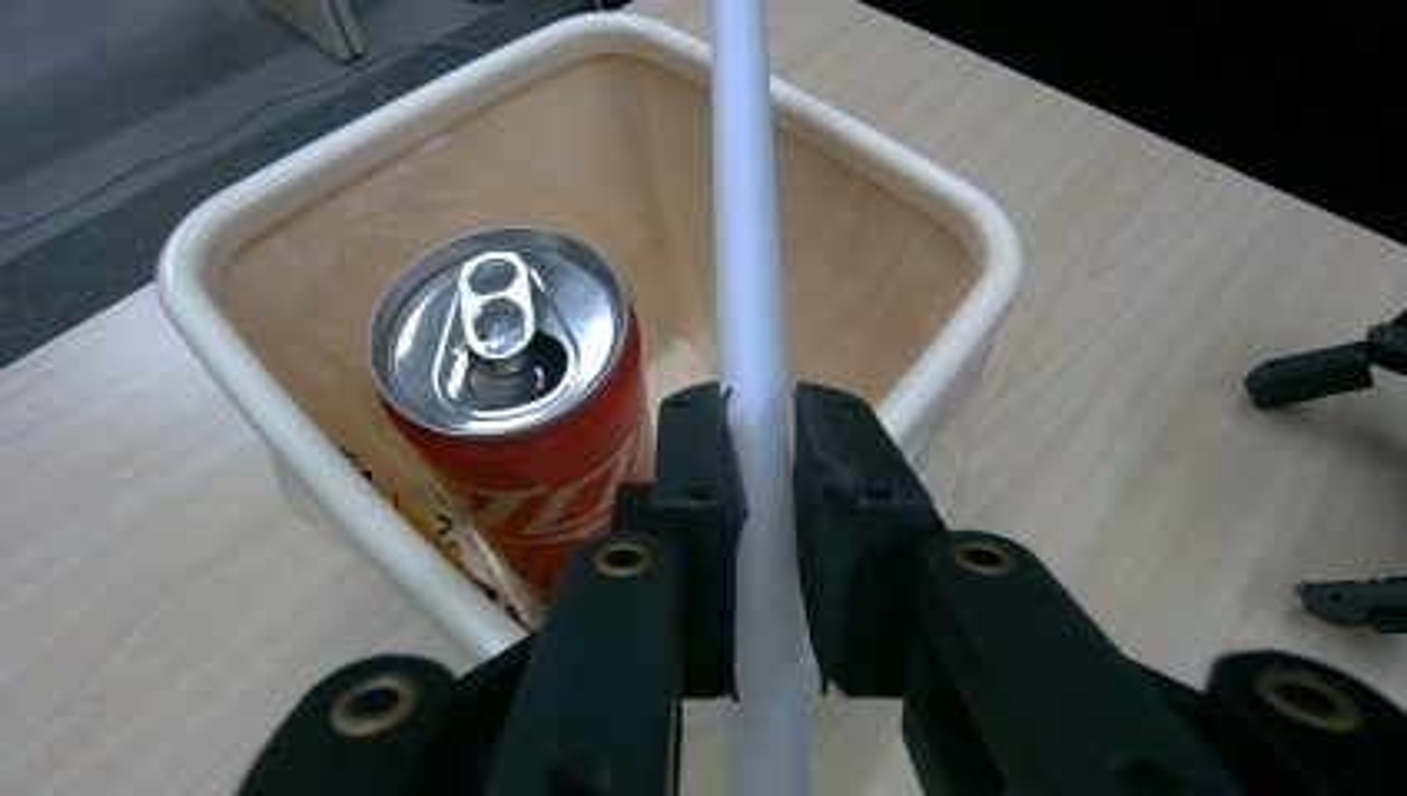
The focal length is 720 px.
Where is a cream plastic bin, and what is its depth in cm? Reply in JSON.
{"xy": [549, 140], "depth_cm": 23.0}
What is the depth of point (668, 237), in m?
0.28
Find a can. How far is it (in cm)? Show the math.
Pixel: (506, 326)
Edges: (433, 468), (632, 313)
Apparent size = sqrt((632 - 433)^2 + (468 - 313)^2) = 252 px
Actual size: about 5.2 cm
Distance = focal length * actual size / apparent size = 720 * 5.2 / 252 = 14.9 cm
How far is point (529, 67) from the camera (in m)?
0.21
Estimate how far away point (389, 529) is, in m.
0.13
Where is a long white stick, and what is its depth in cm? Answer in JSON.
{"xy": [774, 638], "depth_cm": 8.8}
